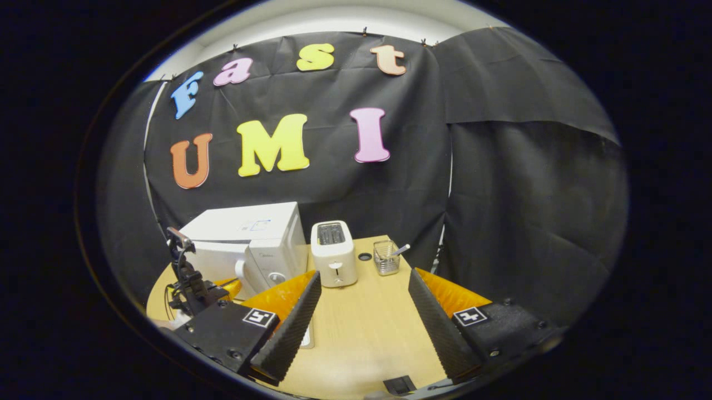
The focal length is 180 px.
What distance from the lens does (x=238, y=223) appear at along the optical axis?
0.452m

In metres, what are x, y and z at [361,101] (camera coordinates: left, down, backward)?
(-0.015, -0.574, -0.742)

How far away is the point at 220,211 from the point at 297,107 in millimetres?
639

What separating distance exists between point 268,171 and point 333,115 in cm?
43.7

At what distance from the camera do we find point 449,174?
902mm

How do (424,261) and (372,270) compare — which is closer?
(372,270)

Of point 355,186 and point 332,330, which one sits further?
point 355,186

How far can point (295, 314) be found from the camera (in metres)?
0.076

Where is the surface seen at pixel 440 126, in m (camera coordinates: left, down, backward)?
(-0.448, -0.477, -0.804)

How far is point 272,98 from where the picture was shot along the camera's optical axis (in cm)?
65.7

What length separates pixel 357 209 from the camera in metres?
0.886

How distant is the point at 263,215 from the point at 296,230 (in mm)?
119

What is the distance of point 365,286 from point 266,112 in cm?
95.1

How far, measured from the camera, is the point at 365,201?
884mm

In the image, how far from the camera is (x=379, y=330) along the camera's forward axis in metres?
0.343

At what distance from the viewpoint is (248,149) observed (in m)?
0.706

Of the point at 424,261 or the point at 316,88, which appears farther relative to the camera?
the point at 424,261

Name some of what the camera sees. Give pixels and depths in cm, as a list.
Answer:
- toaster [332,253]: 46.3 cm
- desk [361,328]: 35.4 cm
